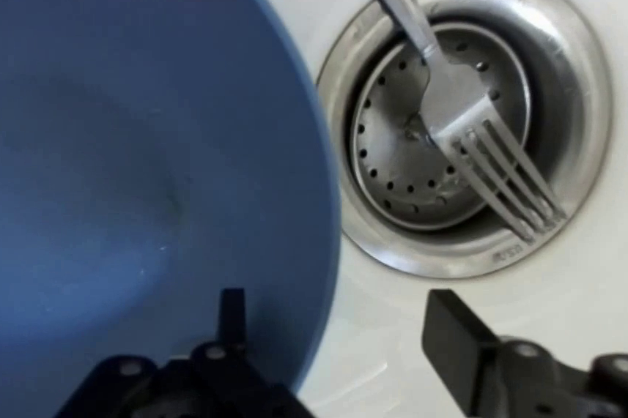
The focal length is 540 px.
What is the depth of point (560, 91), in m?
0.20
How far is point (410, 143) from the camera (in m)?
0.21
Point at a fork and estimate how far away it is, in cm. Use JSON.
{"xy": [469, 132], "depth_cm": 19.9}
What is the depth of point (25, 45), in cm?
18.4
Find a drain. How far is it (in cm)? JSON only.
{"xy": [420, 223], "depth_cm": 21.3}
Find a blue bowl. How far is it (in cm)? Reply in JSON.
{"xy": [49, 157], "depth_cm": 20.0}
